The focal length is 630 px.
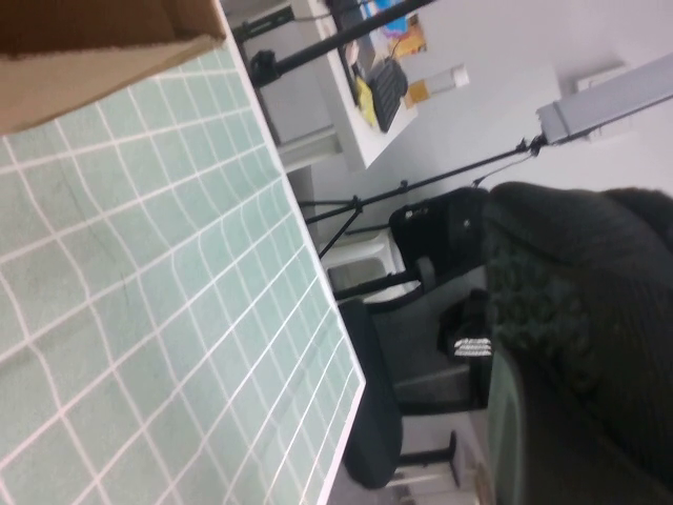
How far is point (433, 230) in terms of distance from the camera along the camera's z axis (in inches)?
85.35

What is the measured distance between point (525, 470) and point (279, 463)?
1.411 ft

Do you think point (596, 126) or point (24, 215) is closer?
point (24, 215)

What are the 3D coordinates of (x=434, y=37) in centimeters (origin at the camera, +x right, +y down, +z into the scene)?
(36.5, -80.5, 229.1)

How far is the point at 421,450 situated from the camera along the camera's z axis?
1.94 meters

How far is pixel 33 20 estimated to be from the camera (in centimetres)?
28.9

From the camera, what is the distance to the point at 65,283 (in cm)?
32.0

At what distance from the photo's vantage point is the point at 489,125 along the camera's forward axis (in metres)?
2.35

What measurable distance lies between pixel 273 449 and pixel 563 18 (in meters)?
2.15

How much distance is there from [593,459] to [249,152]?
1.746ft

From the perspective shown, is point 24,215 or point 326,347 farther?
point 326,347

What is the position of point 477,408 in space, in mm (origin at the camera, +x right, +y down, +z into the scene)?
(437, 444, 1925)

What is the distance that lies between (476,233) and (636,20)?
914 mm

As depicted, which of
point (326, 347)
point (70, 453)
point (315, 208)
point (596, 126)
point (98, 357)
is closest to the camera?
point (70, 453)

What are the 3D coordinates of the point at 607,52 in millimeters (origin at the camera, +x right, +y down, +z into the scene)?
(946, -724, 2211)

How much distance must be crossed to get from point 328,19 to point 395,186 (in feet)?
4.68

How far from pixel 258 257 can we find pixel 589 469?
0.48 metres

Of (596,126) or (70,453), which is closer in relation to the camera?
(70,453)

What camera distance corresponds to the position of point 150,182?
0.41 meters

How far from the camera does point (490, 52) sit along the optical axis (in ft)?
7.46

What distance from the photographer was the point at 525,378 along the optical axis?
96 millimetres

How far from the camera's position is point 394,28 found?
1.71 meters

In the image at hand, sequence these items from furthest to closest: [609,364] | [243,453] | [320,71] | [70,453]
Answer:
[320,71], [243,453], [70,453], [609,364]
